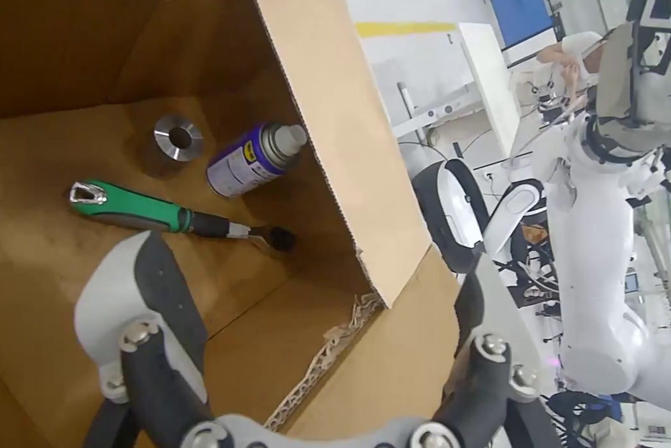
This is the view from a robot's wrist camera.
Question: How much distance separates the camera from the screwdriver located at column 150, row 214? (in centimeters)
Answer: 24.1cm or so.

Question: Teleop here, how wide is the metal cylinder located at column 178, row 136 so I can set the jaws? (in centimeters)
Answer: Roughly 3.5cm.

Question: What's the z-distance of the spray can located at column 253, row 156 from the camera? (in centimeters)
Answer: Roughly 24.7cm from the viewpoint.

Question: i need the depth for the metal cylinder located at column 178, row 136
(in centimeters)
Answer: It's 24.3cm away.

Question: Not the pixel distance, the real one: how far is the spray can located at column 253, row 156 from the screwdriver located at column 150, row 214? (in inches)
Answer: It comes to 3.7in.

